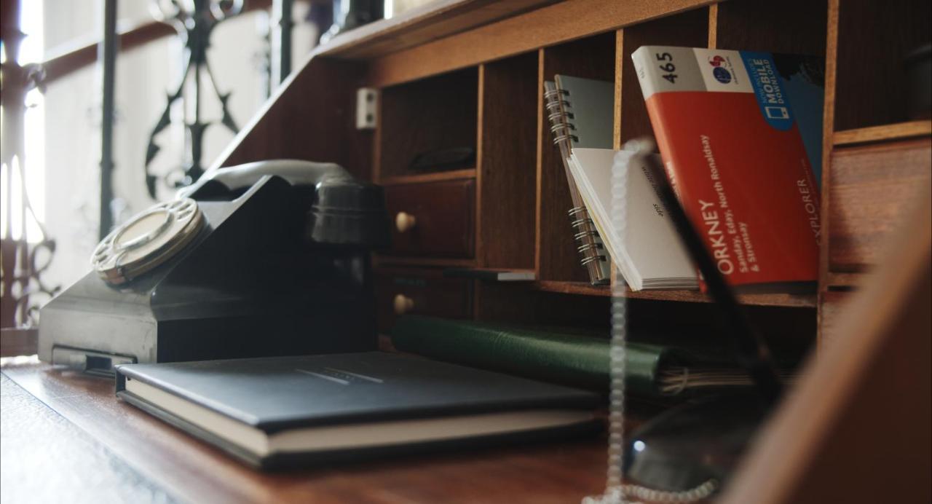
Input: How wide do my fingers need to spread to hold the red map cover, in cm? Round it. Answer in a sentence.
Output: The estimated width of the red map cover is 12 cm.
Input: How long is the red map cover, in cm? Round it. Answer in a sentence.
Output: The maximum extent of the red map cover is roughly 19 cm.
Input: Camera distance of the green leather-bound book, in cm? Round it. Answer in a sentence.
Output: From the viewpoint of this photo, the green leather-bound book is 104 cm away.
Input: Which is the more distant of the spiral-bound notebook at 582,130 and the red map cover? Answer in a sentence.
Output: Comparing how far the spiral-bound notebook at 582,130 and the red map cover are from the camera, the farther is the spiral-bound notebook.
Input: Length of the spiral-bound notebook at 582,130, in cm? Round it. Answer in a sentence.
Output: Along its longest axis, the spiral-bound notebook at 582,130 measures 19 cm.
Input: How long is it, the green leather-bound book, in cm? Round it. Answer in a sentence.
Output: The length of the green leather-bound book is about 27 cm.
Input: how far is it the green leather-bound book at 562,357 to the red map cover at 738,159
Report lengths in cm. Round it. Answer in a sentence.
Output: Between the green leather-bound book at 562,357 and the red map cover at 738,159, the distance is 20 cm.
